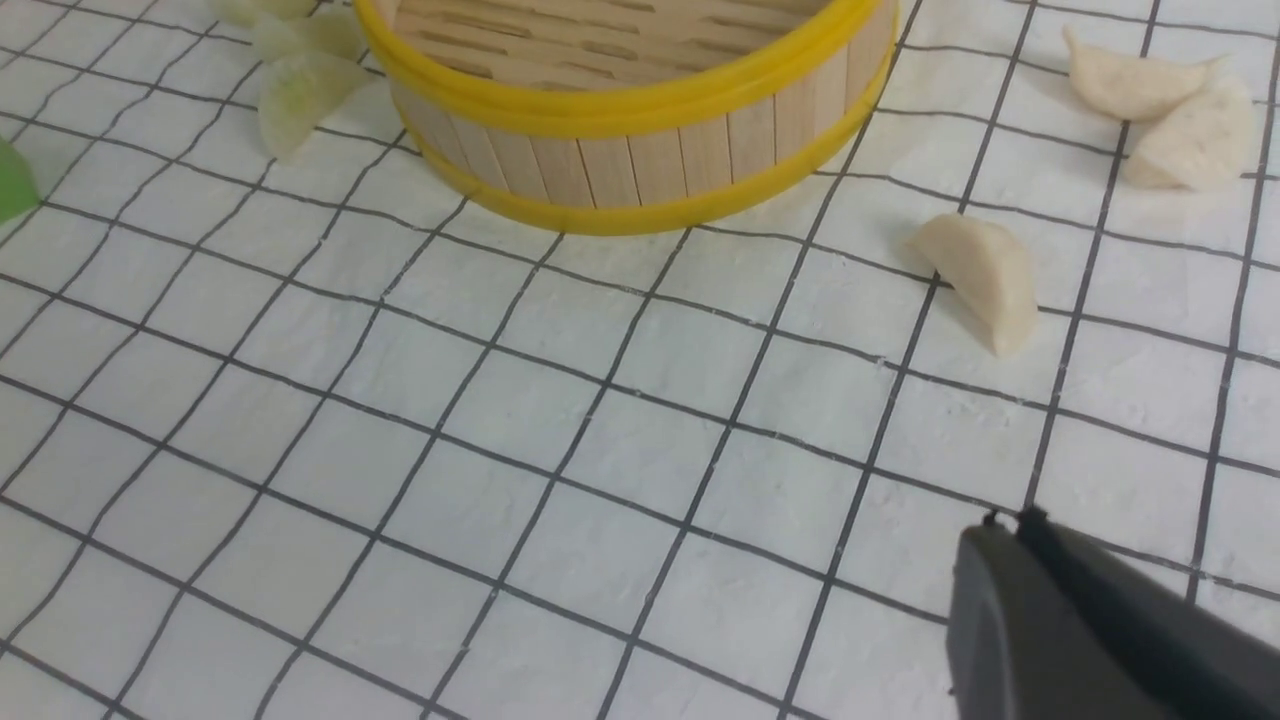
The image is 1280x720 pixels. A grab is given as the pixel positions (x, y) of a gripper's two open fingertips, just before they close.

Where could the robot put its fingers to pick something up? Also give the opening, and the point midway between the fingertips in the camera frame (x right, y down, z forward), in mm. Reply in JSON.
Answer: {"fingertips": [[924, 300], [1034, 245]], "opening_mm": 47, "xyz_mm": [115, -37, 325]}

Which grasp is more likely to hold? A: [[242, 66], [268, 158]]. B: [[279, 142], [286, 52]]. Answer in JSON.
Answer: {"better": "B", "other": "slips"}

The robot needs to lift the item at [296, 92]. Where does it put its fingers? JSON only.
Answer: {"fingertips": [[239, 101], [366, 61]]}

